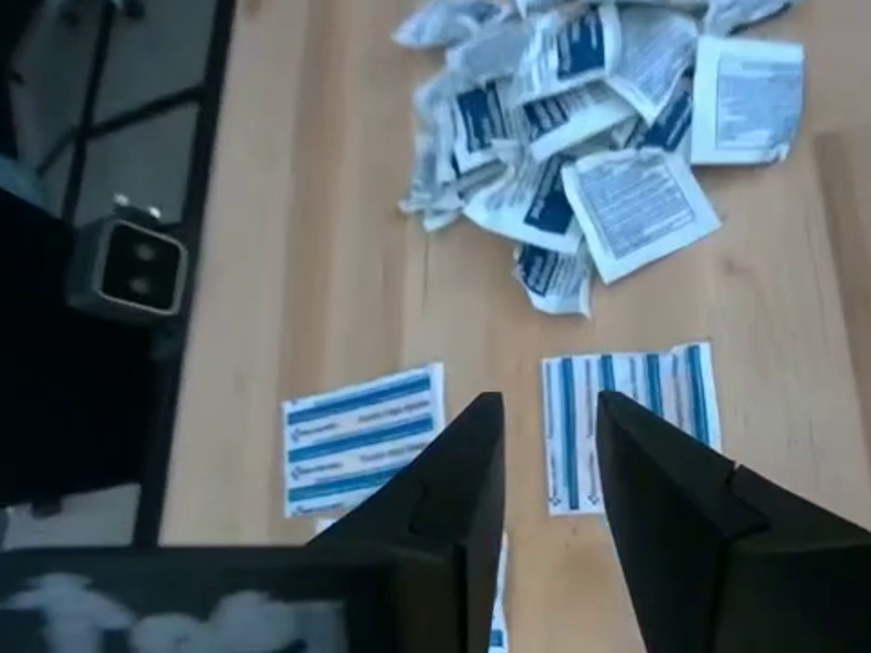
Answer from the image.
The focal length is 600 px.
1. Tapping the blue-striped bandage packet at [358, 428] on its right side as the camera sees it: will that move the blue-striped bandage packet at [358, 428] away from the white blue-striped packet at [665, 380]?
Yes.
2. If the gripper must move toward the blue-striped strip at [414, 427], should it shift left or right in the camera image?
Left.
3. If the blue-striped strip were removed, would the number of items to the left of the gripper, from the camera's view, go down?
Yes.
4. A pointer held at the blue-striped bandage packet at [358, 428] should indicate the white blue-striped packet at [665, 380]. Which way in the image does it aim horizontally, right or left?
Right.
